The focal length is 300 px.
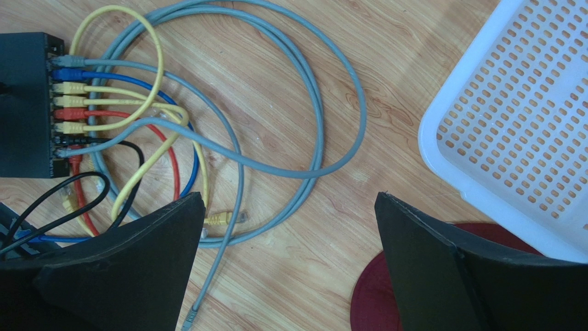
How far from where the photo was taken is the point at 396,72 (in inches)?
13.06

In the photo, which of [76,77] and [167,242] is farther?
[76,77]

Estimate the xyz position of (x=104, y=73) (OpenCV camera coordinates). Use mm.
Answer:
(-208, -101, 327)

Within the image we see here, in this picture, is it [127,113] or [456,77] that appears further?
[127,113]

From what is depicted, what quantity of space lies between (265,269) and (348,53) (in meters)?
0.27

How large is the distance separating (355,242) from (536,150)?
0.739ft

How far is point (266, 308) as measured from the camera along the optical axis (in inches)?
14.14

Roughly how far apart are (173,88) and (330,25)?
0.635 feet

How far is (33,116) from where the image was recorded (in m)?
0.32

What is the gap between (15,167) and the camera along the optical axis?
12.96 inches

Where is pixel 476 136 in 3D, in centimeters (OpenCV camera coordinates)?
(20.7, -3.1, 32.7)

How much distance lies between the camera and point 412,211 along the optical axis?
11.3 centimetres

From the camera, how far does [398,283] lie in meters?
0.12

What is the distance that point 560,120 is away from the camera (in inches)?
12.69

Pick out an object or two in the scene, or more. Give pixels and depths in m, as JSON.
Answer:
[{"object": "switch", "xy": [24, 103], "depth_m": 0.323}]

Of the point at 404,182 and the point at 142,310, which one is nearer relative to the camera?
the point at 142,310

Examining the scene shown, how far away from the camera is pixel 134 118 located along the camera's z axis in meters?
0.33

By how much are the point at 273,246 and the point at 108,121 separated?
0.24 metres
